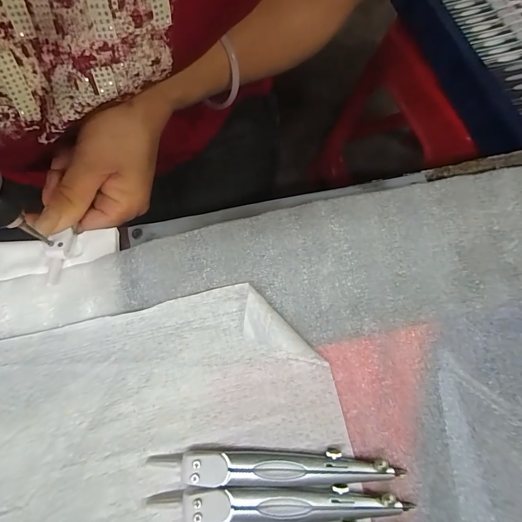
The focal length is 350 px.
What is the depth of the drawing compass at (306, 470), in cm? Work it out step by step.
Endpoints: (180, 471), (401, 468)
True span: about 11.3 cm
Apparent span = sqrt((401 - 180)^2 + (471 - 468)^2) = 221 px
Distance = focal length * true span / apparent span = 350 * 11.3 / 221 = 17.9 cm
